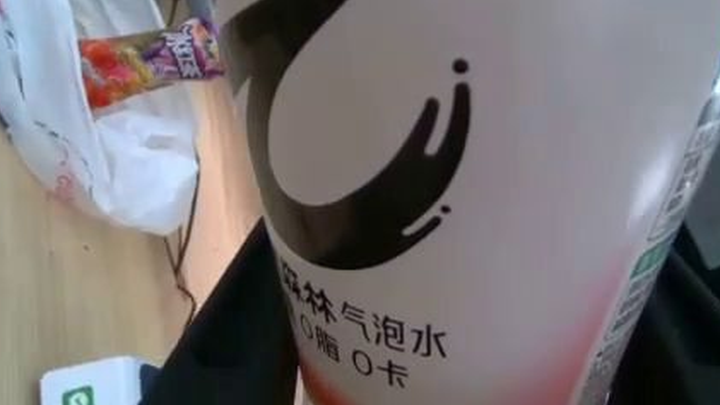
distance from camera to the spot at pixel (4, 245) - 0.370 meters
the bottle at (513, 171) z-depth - 0.057 meters
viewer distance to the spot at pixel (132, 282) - 0.578 meters
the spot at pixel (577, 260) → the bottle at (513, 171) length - 0.014 meters
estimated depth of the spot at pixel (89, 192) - 0.425 meters
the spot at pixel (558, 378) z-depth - 0.072 meters
